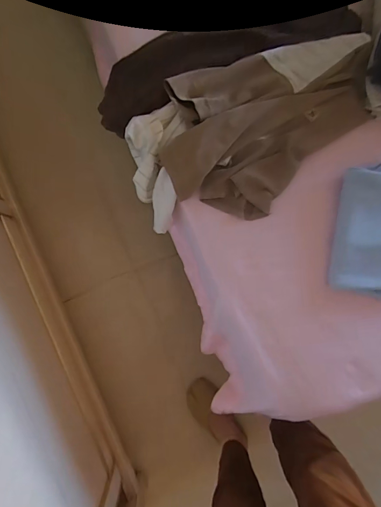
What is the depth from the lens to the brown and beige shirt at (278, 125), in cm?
56.5
